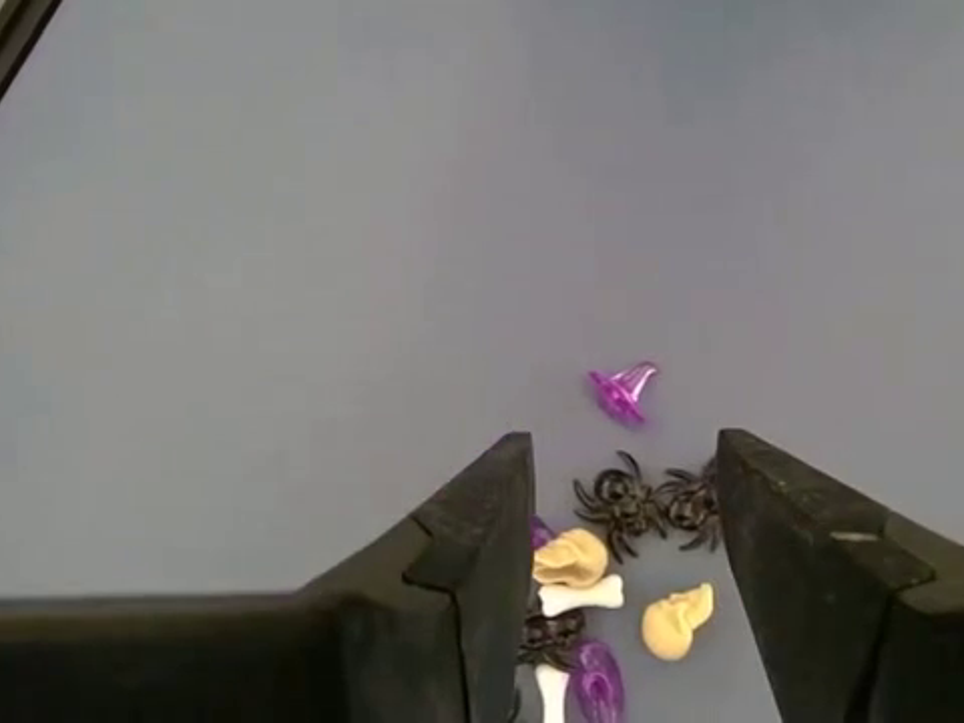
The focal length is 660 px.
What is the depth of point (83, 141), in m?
0.258
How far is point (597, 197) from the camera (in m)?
0.239
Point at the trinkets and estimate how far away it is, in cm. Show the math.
Position in the image: (579, 599)
Edges: (541, 600), (621, 590)
Size in the image = √((621 - 541)² + (600 - 590)²) = 81 px
Real size ≈ 2.4 cm
Depth = focal length × real size / size in the image = 660 × 2.4 / 81 = 19.6 cm
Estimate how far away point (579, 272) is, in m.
0.230
